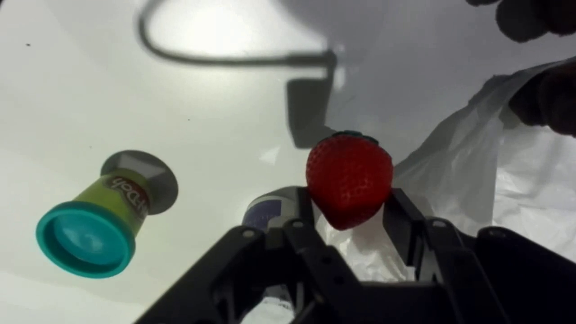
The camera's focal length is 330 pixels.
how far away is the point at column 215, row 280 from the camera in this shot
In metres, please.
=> 0.094
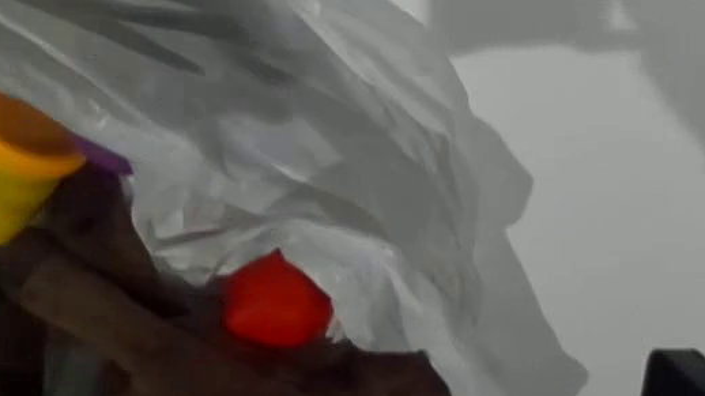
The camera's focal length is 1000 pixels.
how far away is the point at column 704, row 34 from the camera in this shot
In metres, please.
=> 0.374
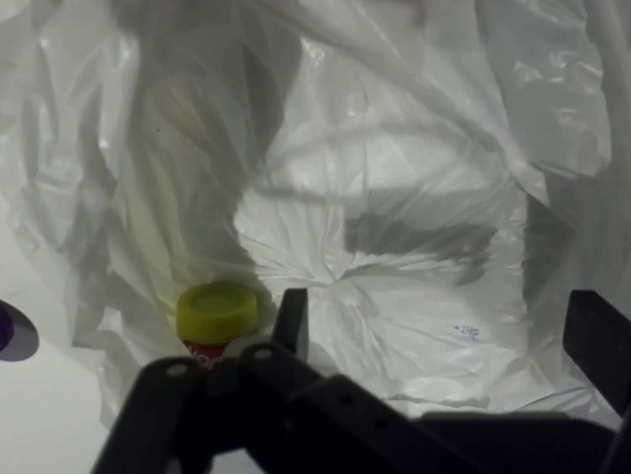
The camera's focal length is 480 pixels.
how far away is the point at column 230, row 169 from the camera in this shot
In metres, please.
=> 0.223
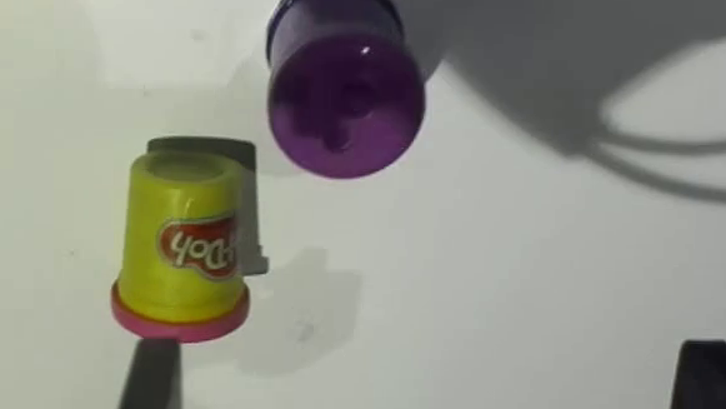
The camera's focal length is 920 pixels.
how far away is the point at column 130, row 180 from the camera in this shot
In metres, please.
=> 0.299
